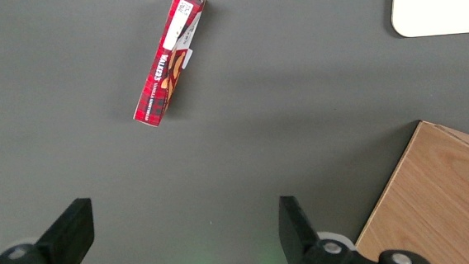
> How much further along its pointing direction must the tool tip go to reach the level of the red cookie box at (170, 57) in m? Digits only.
0.323
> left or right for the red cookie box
left
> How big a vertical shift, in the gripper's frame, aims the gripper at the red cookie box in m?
0.058 up
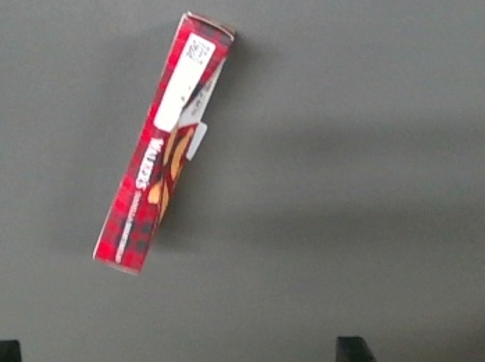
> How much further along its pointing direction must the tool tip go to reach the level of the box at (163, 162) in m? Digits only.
0.255
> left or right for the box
left
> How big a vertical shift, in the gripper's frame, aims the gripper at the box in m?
0.015 up
